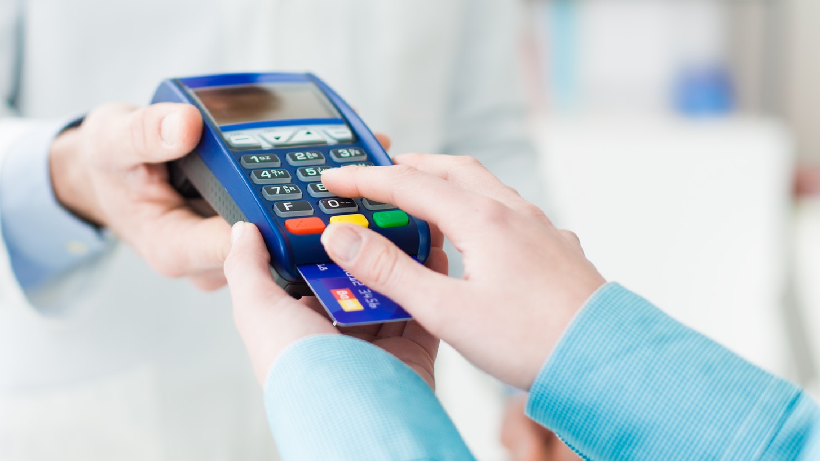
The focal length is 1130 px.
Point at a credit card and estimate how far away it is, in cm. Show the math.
Pixel: (349, 296)
Opposite edges: (299, 270), (410, 319)
Span in pixels = √((410 − 299)² + (319 − 270)²) = 121 px
Actual span ≈ 5.6 cm
Distance = focal length × actual span / span in pixels = 1130 × 5.6 / 121 = 52.3 cm
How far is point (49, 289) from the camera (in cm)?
87.4
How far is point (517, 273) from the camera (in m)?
0.492
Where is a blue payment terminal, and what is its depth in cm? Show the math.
Pixel: (282, 165)
Opposite edges: (167, 80), (422, 260)
Span in pixels = √((422 − 167)² + (260 − 80)²) = 312 px
Actual span ≈ 17.8 cm
Distance = focal length × actual span / span in pixels = 1130 × 17.8 / 312 = 64.5 cm
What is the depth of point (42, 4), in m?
0.909
